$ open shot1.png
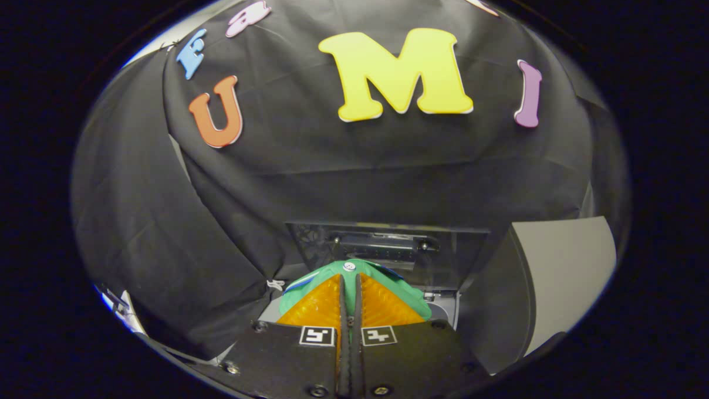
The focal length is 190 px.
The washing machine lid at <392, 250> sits 0.277 m from the camera.
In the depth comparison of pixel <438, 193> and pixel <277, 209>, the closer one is pixel <438, 193>.
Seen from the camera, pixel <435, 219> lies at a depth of 0.650 m.
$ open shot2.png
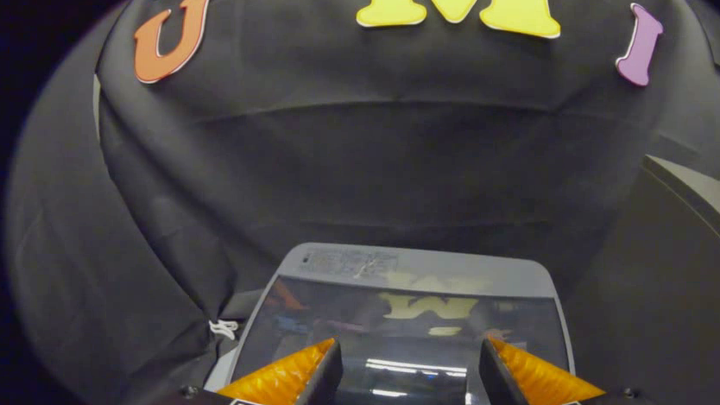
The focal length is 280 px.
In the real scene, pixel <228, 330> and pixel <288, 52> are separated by 1.048 m, point to point.
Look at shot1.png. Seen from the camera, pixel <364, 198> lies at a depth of 0.643 m.
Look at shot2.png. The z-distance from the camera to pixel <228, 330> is 0.888 m.
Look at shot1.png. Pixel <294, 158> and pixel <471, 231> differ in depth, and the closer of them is pixel <471, 231>.
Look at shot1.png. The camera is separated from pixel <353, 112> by 0.449 m.
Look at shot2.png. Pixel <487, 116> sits 0.445 m from the camera.
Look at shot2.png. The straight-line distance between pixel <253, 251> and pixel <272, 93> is 0.511 m.
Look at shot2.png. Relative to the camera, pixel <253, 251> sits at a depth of 0.772 m.
